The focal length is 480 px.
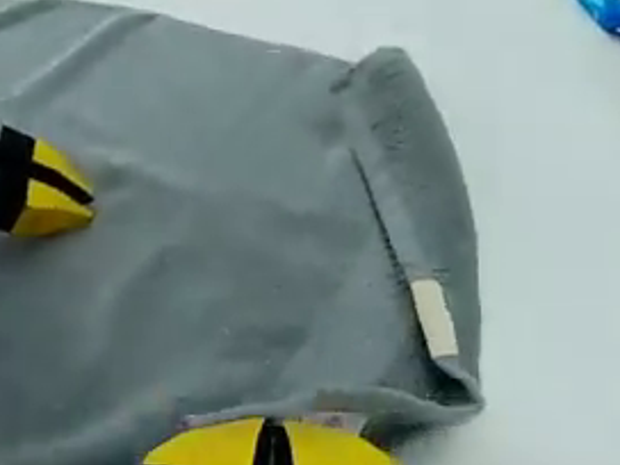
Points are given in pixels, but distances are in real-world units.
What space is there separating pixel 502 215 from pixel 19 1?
55.8 centimetres

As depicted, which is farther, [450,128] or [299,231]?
[450,128]

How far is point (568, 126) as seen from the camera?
302mm

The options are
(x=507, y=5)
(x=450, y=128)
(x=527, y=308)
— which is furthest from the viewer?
(x=507, y=5)

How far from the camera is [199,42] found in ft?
1.200

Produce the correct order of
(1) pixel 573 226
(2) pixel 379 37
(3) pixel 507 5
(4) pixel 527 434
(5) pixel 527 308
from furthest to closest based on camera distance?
(3) pixel 507 5 → (2) pixel 379 37 → (1) pixel 573 226 → (5) pixel 527 308 → (4) pixel 527 434

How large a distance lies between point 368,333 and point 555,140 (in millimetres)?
193

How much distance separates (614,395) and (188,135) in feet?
0.944

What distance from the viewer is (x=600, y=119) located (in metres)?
0.308

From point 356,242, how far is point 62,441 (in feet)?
0.567

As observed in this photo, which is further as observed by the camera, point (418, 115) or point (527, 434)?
point (418, 115)

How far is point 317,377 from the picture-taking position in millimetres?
205

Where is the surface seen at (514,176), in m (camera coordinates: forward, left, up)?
(0.275, -0.125, 0.032)

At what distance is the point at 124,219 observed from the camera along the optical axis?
0.839 feet

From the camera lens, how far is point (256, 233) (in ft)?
0.822

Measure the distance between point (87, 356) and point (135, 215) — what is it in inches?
3.42

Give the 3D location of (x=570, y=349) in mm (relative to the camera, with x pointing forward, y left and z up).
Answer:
(208, -129, -59)

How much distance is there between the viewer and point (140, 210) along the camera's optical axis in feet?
0.852

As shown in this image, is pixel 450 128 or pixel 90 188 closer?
pixel 90 188

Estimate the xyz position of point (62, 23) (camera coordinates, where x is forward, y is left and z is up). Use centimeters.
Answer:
(40.4, 24.6, 20.8)

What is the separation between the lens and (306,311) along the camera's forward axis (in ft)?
0.736

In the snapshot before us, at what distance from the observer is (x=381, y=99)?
265 mm

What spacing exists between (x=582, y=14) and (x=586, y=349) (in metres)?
0.377
